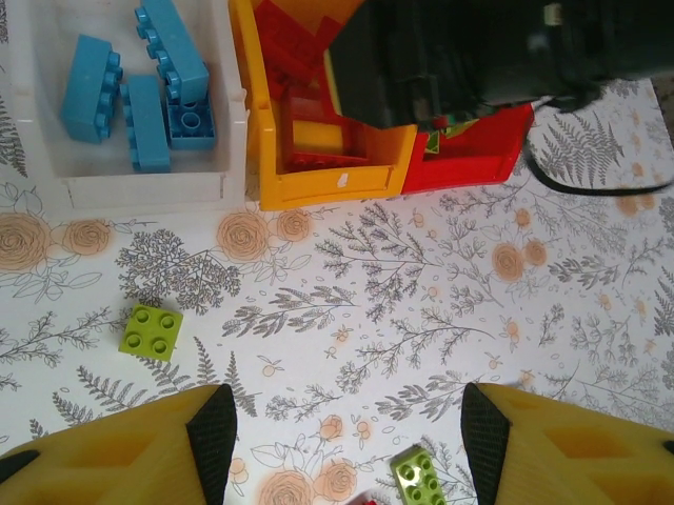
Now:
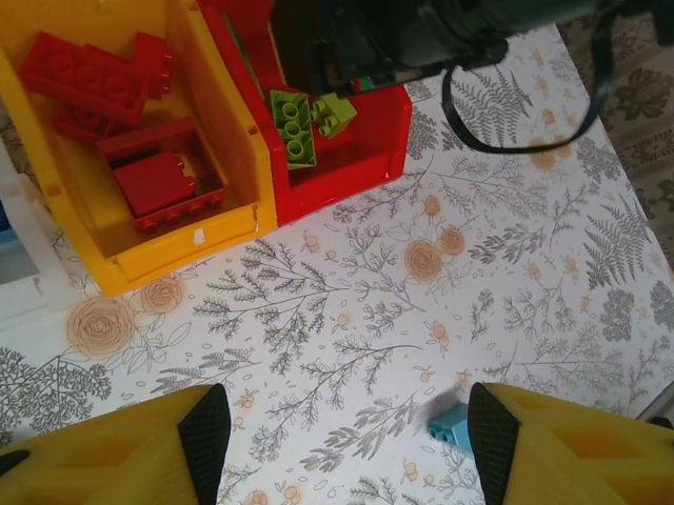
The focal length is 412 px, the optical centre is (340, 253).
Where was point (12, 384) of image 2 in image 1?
[170, 261]
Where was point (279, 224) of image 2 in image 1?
[403, 191]
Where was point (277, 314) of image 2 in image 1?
[380, 269]
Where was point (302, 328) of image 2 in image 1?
[398, 288]
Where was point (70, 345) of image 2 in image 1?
[217, 244]
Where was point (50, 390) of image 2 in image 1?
[195, 276]
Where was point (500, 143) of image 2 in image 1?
[590, 182]
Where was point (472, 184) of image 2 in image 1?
[560, 209]
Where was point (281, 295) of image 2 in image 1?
[386, 255]
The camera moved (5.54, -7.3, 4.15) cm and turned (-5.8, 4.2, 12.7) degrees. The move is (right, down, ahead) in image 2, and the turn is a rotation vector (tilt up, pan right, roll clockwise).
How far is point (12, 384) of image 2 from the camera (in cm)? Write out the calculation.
In image 1: (170, 261)
Lens distortion: small
With the camera's turn undone = (170, 261) rotated by (5.8, -4.2, -12.7) degrees = (136, 261)
Disparity in x = 136 − 12 = 124 px
Pixels from centre = 136 − 340 = -204 px
Depth = (focal length × move right − pixels from centre × move ahead) ÷ disparity = (412 × 5.54 − (-204) × 4.15) ÷ 124 = (2282.48 − (-846.6)) ÷ 124 = 3129.08 ÷ 124 = 25.2 cm
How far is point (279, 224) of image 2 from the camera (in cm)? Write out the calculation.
In image 1: (403, 191)
Lens distortion: small
With the camera's turn undone = (403, 191) rotated by (5.8, -4.2, -12.7) degrees = (354, 139)
Disparity in y = 139 − 224 = -85 px
Pixels from centre = 139 − 253 = -114 px
Depth = (focal length × move down − pixels from centre × move ahead) ÷ disparity = (412 × (-7.3) − (-114) × 4.15) ÷ (-85) = (-3007.6 − (-473.1)) ÷ (-85) = -2534.5 ÷ (-85) = 29.8 cm
